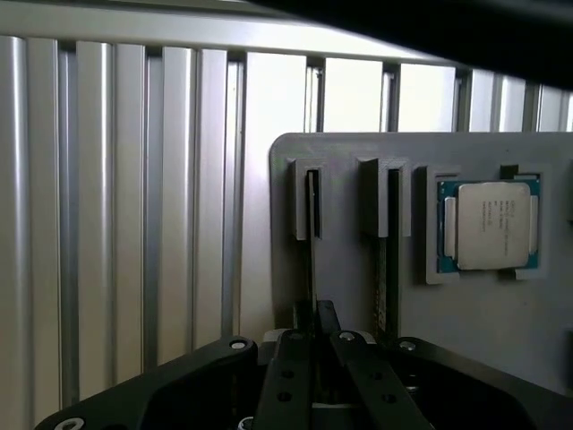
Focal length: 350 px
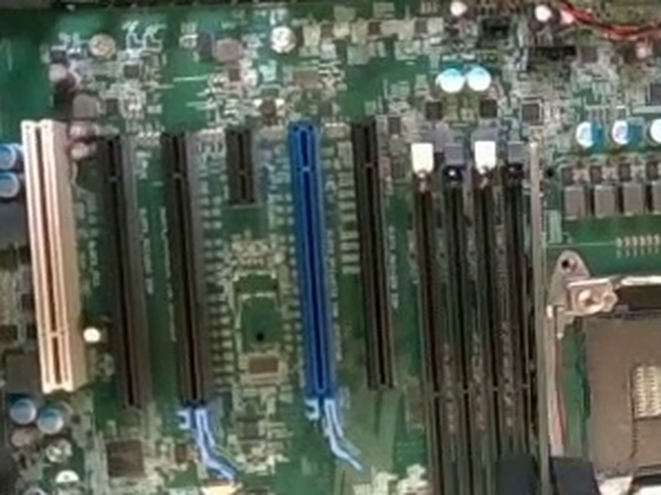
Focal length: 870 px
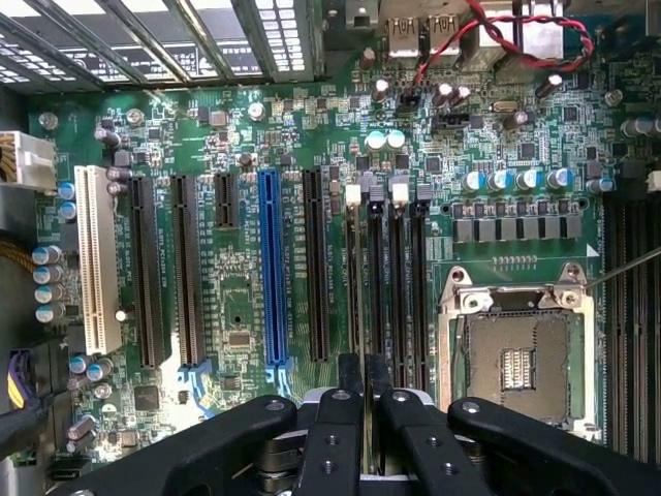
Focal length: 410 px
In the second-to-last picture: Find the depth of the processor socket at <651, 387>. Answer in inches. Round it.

Maybe 12 in.

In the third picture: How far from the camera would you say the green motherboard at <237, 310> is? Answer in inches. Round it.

Roughly 8 in from the viewpoint.

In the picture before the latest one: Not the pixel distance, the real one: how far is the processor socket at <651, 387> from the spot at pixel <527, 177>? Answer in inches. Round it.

They're about 3 in apart.

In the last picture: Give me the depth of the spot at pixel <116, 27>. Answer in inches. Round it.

Depth: 8 in.

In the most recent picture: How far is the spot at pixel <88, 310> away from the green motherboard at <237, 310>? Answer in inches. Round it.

Straight line: 3 in.

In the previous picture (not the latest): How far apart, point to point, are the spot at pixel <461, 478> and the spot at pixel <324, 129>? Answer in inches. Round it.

Looks like 5 in.

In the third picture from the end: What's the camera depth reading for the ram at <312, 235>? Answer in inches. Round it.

The camera is 6 in from the ram at <312, 235>.

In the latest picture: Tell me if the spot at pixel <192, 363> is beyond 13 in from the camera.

no

